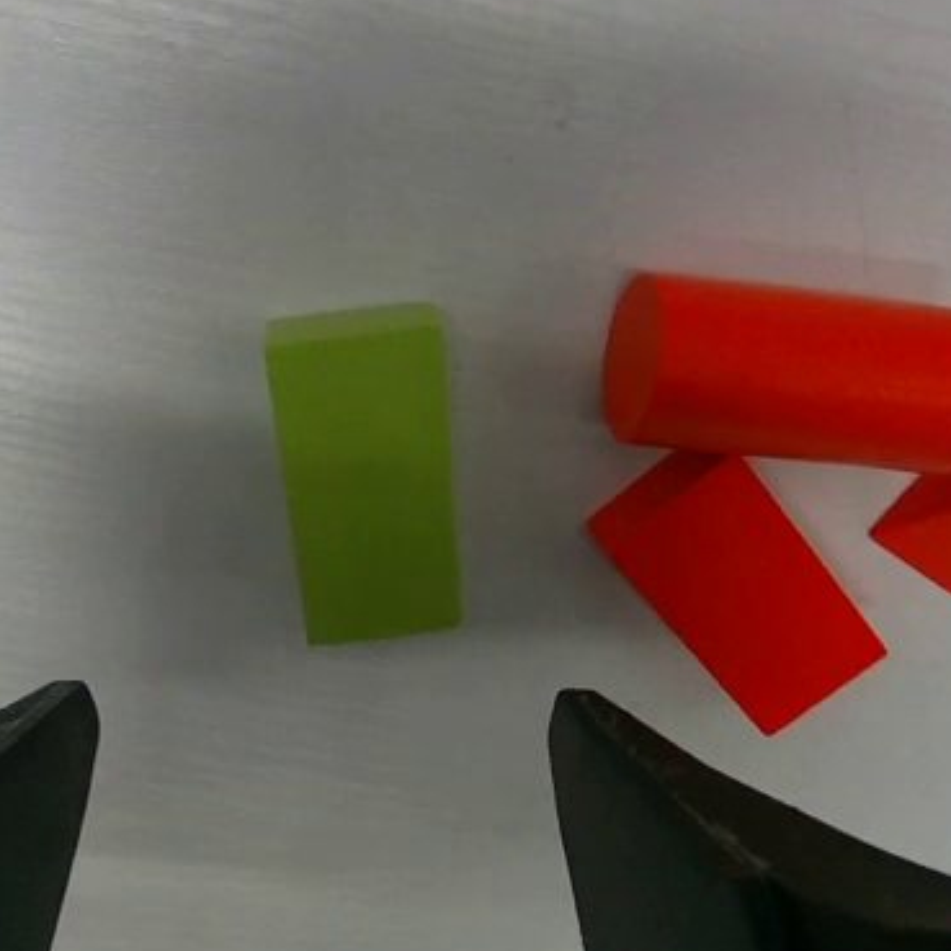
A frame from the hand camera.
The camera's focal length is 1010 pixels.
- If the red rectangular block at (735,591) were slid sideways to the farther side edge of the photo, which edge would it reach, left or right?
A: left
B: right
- A: left
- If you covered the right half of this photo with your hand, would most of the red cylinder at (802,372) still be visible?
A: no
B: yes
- A: no
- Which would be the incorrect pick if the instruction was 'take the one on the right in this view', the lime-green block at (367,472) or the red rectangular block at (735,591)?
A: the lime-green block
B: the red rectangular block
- A: the lime-green block
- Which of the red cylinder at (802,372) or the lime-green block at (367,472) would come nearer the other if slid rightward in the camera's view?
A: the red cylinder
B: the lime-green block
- B: the lime-green block
